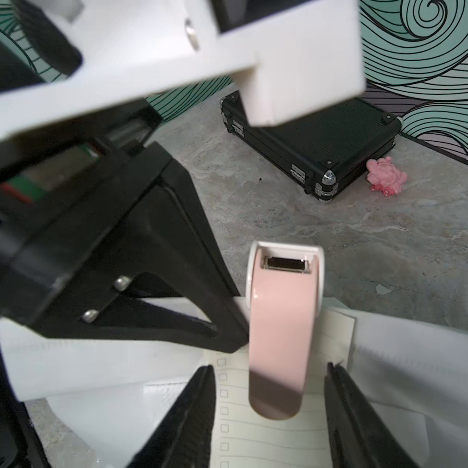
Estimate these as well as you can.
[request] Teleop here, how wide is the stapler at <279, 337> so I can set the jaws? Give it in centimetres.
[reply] 2.5 cm
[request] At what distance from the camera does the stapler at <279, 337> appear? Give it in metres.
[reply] 0.105 m
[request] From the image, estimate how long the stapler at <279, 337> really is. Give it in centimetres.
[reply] 7.3 cm
